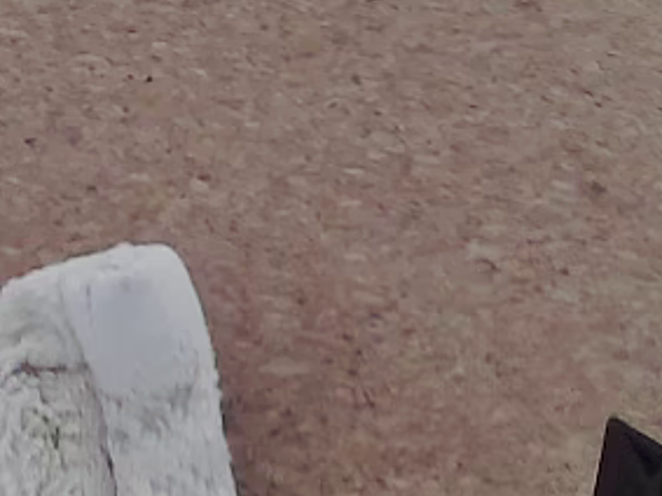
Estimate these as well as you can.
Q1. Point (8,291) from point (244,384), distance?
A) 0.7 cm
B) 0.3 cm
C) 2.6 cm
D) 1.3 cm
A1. C

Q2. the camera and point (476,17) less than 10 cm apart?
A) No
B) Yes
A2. A

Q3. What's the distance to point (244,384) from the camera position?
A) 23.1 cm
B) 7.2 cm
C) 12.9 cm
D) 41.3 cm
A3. C

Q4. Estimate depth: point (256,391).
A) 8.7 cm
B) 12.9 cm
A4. B

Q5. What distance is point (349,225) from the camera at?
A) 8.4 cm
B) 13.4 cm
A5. B

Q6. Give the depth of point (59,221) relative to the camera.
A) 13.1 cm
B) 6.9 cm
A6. A

